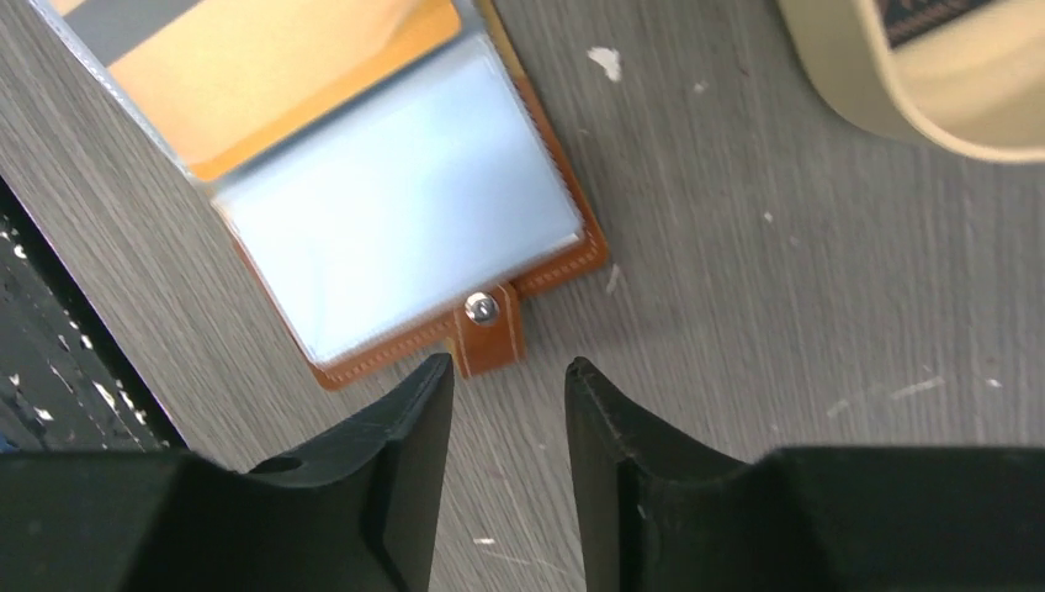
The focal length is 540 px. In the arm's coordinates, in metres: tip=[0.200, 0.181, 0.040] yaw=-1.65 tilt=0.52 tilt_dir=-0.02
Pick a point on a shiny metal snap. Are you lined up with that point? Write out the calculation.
Shiny metal snap: at (481, 305)
Going straight down, the gripper lands at: (508, 337)
Offset right in the picture ~ -0.008 m
Offset up in the picture ~ 0.011 m
Picture right, in the arm's axes = (cos(yaw), sin(yaw)) = (cos(-1.65), sin(-1.65)) = (-0.079, -0.997)
Picture up, in the arm's axes = (-sin(yaw), cos(yaw)) = (0.997, -0.079)
Move = offset right * picture right + offset up * picture up = -0.008 * (-0.079, -0.997) + 0.011 * (0.997, -0.079) = (0.012, 0.007) m
New position = tip + move = (0.200, 0.181) + (0.012, 0.007) = (0.212, 0.188) m
Length of the move = sqrt(0.012**2 + 0.007**2) = 0.014 m
Lined up (within 0.02 m)? 0.014 < 0.02, so yes
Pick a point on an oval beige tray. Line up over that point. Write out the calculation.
Oval beige tray: at (948, 89)
Going straight down, the gripper lands at: (508, 337)
Offset right in the picture ~ 0.116 m
Offset up in the picture ~ 0.073 m
Picture right, in the arm's axes = (cos(yaw), sin(yaw)) = (cos(-1.65), sin(-1.65)) = (-0.079, -0.997)
Picture up, in the arm's axes = (-sin(yaw), cos(yaw)) = (0.997, -0.079)
Move = offset right * picture right + offset up * picture up = 0.116 * (-0.079, -0.997) + 0.073 * (0.997, -0.079) = (0.064, -0.121) m
New position = tip + move = (0.200, 0.181) + (0.064, -0.121) = (0.264, 0.060) m
Length of the move = sqrt(0.064**2 + (-0.121)**2) = 0.137 m
Lined up to begin with (within 0.02 m)? 0.137 >= 0.02, so no
